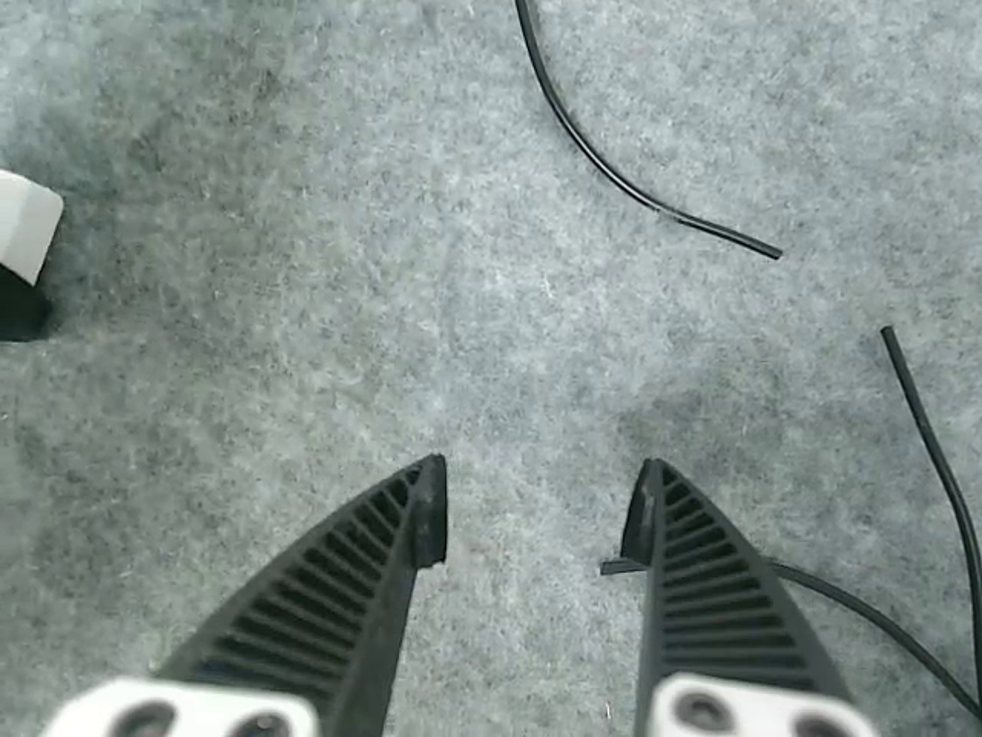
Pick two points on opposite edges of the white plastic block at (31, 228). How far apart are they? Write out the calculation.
Actual span ≈ 3.1 cm
Opposite edges: (31, 181), (31, 284)
Span in the image = 284 - 181 = 103 px
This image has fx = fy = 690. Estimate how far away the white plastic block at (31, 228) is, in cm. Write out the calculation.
Distance from the camera = focal length · actual span / span in the image = 690 · 3.1 / 103 = 20.8 cm
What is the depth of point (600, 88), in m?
0.226
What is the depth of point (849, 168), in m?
0.225
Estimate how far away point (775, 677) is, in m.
0.082
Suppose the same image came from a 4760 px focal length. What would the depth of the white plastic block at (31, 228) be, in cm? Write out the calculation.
Distance from the camera = focal length · actual span / span in the image = 4760 · 3.1 / 103 = 143.3 cm
